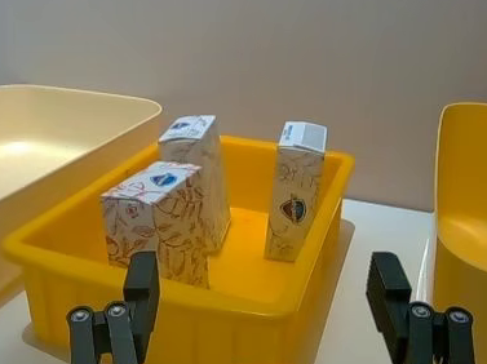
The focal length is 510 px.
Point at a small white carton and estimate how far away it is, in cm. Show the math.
Position in the image: (301, 147)
Endpoints: (287, 259), (304, 122)
Size in pixels = √((304 - 287)² + (259 - 122)²) = 138 px
Actual size ≈ 11.0 cm
Depth = focal length × actual size / size in pixels = 510 × 11.0 / 138 = 40.7 cm
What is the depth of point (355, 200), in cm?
53.3
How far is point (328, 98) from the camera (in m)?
0.506
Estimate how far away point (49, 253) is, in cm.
28.9
